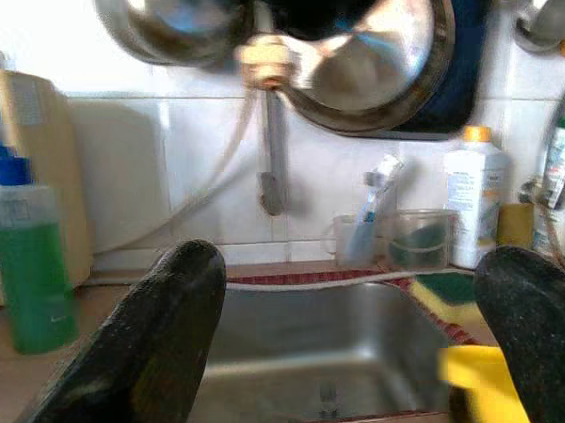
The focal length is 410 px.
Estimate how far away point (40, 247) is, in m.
0.395
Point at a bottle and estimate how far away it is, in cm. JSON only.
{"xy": [474, 168], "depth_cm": 61.1}
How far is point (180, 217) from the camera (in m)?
0.653
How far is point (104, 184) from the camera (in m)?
0.623
